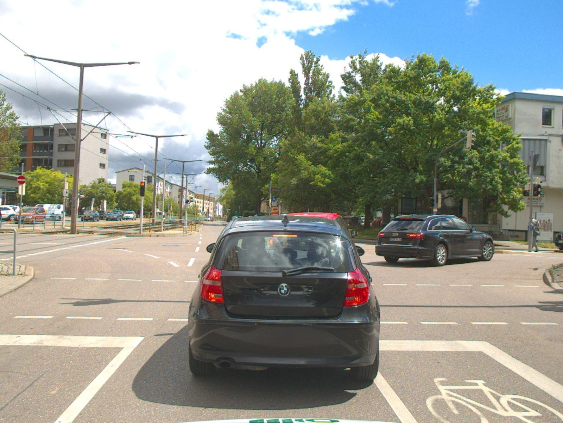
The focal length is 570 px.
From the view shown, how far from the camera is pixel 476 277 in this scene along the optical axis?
13.4 m

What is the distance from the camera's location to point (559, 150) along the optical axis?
44.1 metres

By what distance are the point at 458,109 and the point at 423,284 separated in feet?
88.7

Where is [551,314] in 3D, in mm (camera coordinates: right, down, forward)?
(4049, 1472, 8665)

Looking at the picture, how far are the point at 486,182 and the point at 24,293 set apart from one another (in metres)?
31.6

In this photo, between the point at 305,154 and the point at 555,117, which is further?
the point at 305,154

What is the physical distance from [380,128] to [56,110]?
73.3ft

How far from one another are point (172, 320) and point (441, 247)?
1090cm

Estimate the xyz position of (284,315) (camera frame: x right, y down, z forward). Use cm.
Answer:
(2, 78, 451)

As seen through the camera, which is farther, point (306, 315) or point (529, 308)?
point (529, 308)

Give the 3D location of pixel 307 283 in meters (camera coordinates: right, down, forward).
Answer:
(0.20, 0.54, 4.49)

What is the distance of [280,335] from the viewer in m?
4.48

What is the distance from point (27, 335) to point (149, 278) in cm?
542

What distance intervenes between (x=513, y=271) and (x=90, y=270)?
10644 mm

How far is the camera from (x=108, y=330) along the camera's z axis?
7.05 meters

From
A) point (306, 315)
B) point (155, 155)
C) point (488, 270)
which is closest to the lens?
point (306, 315)

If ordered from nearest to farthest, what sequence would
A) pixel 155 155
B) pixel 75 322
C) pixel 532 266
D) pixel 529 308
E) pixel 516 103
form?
pixel 75 322 → pixel 529 308 → pixel 532 266 → pixel 516 103 → pixel 155 155

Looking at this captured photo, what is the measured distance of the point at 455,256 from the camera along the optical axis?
1727 cm

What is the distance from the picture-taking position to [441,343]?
6.61m

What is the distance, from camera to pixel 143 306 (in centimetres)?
866

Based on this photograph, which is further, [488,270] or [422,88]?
[422,88]

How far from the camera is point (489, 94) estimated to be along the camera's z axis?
3874 cm

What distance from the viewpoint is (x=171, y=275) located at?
503 inches
